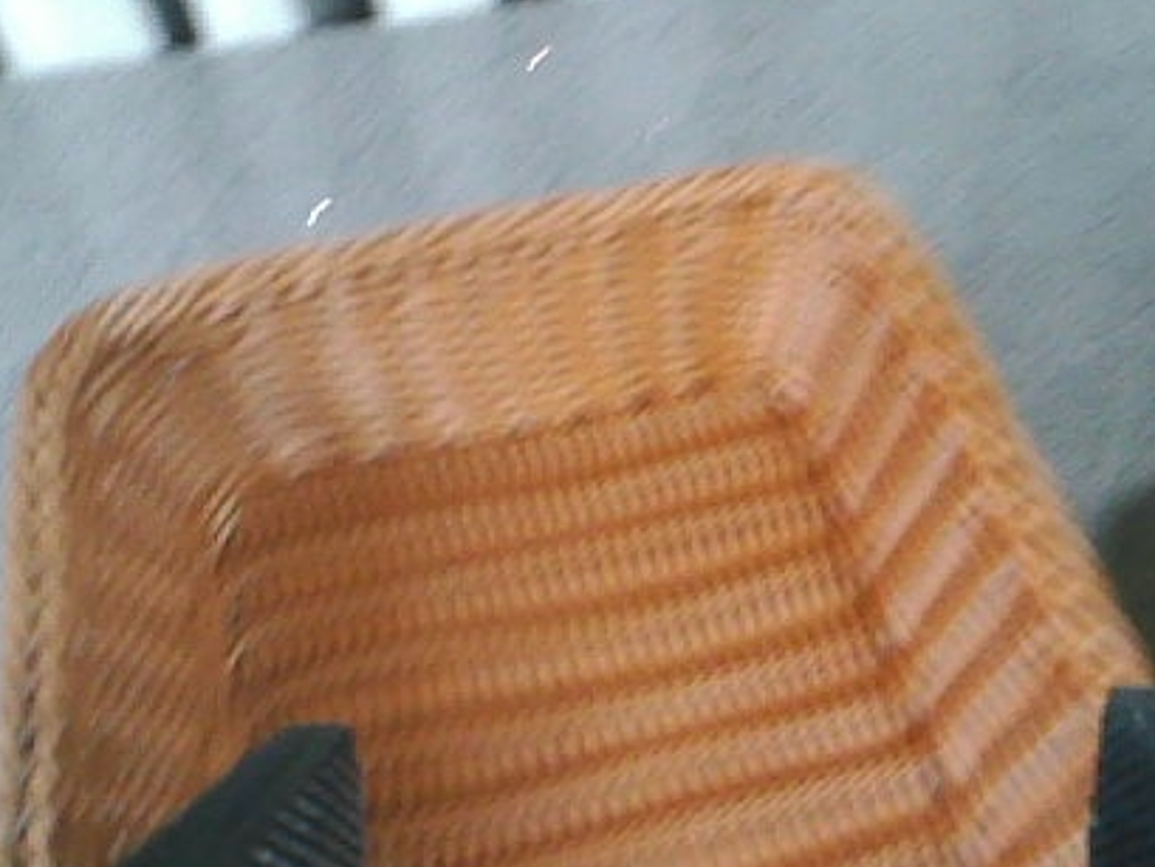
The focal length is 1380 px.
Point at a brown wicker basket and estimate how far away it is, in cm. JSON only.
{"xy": [633, 504], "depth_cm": 40.4}
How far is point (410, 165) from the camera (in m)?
0.53
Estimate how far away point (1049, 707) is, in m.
0.33
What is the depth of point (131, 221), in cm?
50.7
